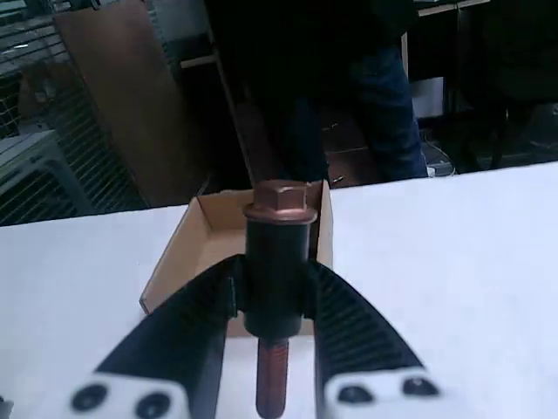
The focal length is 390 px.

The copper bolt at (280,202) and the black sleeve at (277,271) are two centimetres apart.
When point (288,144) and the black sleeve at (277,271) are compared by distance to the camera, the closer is the black sleeve at (277,271).
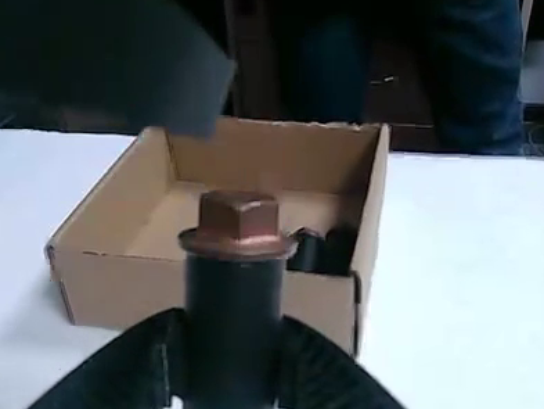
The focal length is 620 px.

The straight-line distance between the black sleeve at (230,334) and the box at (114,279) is nineteen centimetres.
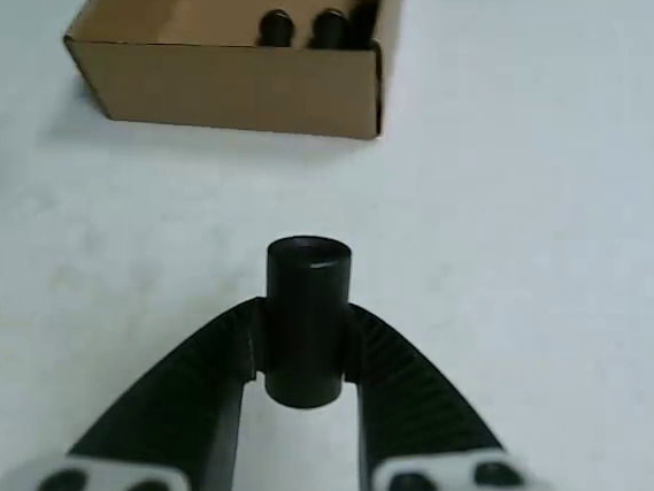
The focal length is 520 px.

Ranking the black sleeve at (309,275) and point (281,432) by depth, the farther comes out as point (281,432).
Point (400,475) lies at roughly eight centimetres from the camera.
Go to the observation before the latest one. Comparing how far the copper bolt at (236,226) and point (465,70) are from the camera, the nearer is the copper bolt at (236,226).
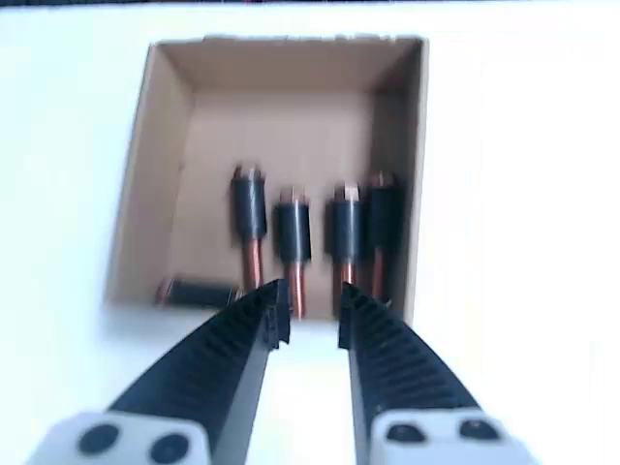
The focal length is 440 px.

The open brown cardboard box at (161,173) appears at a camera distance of twenty-six centimetres.
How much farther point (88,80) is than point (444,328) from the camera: eight centimetres.
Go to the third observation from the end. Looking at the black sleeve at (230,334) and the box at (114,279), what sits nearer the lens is the black sleeve.
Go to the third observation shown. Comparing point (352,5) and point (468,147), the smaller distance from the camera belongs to point (468,147).
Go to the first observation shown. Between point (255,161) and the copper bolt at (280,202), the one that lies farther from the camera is point (255,161).
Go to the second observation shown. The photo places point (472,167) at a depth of forty-five centimetres.
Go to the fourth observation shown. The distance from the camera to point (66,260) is twenty-nine centimetres.
